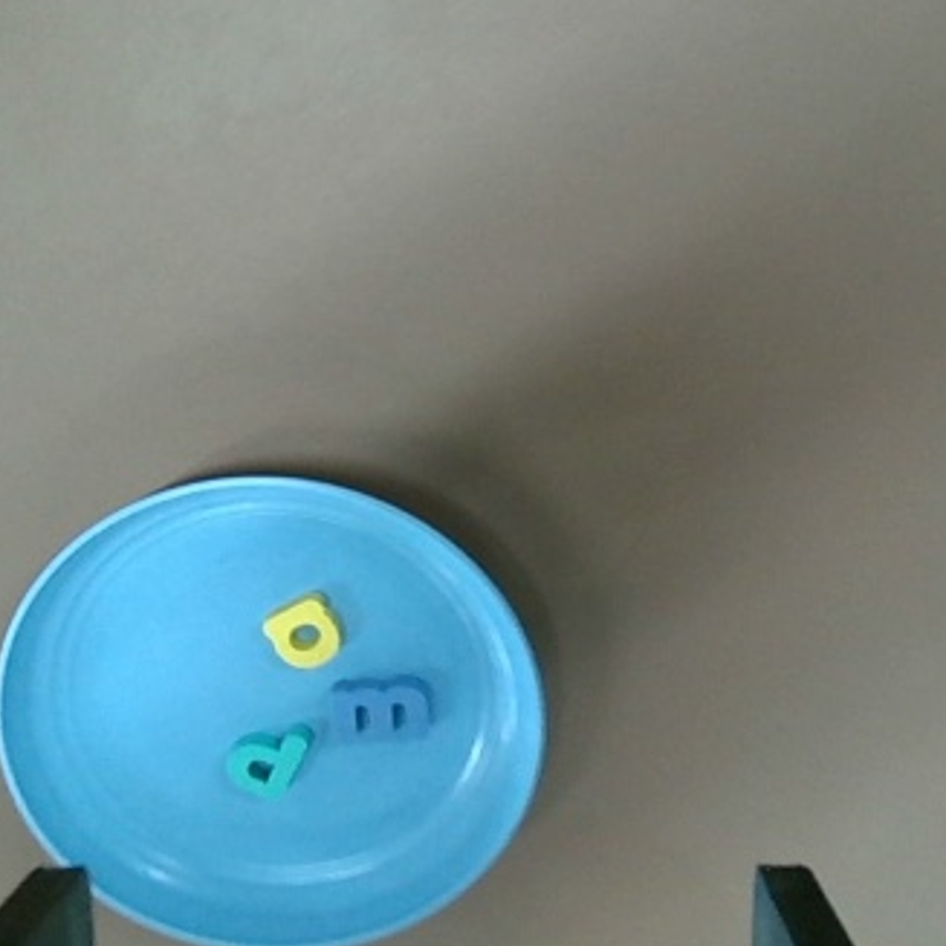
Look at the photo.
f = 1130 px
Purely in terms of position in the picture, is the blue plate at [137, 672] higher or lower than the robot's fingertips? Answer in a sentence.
In the picture, the blue plate at [137, 672] appears higher than the robot's fingertips.
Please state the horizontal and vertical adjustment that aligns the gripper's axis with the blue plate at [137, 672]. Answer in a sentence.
The alignment correction needed for the blue plate at [137, 672] in the tool frame is 12.4cm left and 3.7cm down.
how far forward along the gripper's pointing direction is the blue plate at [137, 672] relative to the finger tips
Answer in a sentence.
Along the gripper's pointing direction, the blue plate at [137, 672] lies ahead of the fingertips by 25.1cm.
